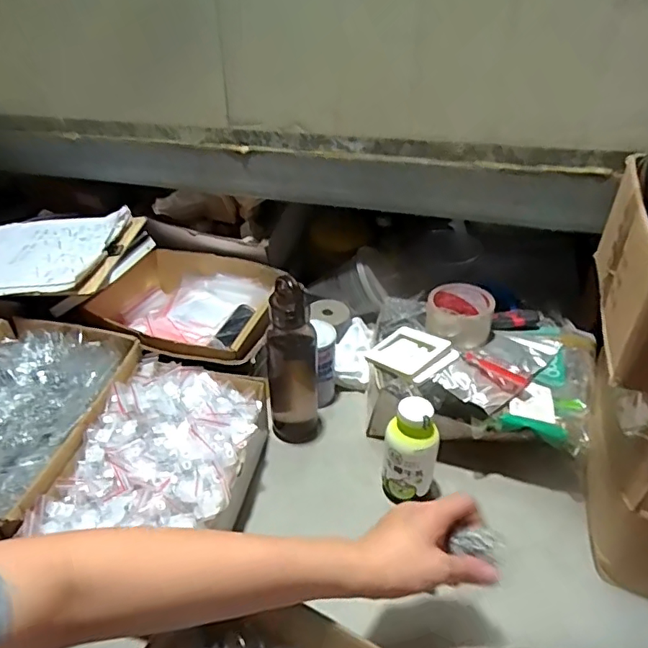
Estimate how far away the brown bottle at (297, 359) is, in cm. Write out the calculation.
Opposite edges: (287, 274), (296, 444)
Physical span ~ 23.1 cm
Apparent span = sqrt((296 - 287)**2 + (444 - 274)**2) = 170 px
Focal length ~ 530 px
Depth = focal length * physical span / apparent span = 530 * 23.1 / 170 = 72.0 cm
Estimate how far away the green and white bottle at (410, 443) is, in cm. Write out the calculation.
Opposite edges: (415, 396), (407, 501)
Physical span ~ 12.8 cm
Apparent span = sqrt((415 - 407)**2 + (501 - 396)**2) = 105 px
Depth = focal length * physical span / apparent span = 530 * 12.8 / 105 = 64.6 cm
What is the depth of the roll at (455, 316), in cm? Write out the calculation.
Opposite edges: (425, 313), (494, 313)
Physical span ~ 9.9 cm
Apparent span = 494 - 425 = 69 px
Depth = focal length * physical span / apparent span = 530 * 9.9 / 69 = 76.0 cm
